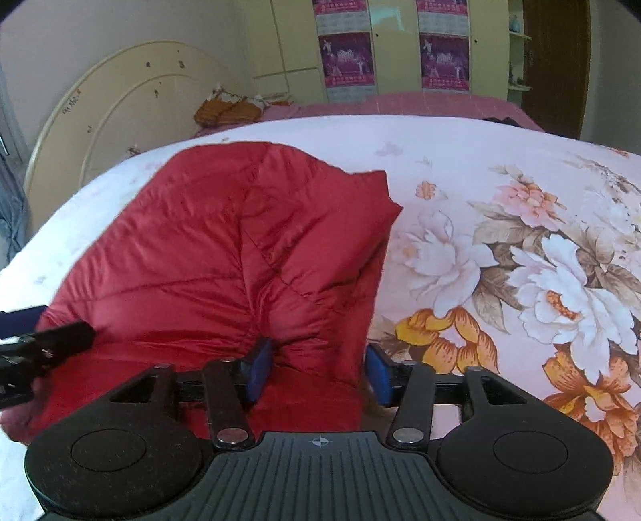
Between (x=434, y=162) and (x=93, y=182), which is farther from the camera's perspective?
(x=93, y=182)

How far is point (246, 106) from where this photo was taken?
1472 mm

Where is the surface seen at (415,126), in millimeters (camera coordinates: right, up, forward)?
(157, 255, 442)

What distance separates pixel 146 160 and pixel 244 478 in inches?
26.03

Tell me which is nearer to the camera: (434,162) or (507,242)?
(507,242)

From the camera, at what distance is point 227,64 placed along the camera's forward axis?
156.0 centimetres

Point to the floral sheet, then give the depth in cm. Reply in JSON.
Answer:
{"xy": [501, 225], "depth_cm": 24.8}

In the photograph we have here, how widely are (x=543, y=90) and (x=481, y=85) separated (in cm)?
87.7

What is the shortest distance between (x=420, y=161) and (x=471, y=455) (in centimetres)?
36.9

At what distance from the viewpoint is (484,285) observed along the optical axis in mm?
202

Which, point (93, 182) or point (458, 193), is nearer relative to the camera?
point (458, 193)

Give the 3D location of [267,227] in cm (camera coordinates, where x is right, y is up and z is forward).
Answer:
(-3.5, 3.2, 18.8)

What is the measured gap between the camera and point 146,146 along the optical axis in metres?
1.06

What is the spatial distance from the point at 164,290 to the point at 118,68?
4.220 feet

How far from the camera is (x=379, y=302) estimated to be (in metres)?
0.21

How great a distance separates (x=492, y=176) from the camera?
315 millimetres

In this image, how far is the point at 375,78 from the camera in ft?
6.08

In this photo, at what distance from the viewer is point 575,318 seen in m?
0.16
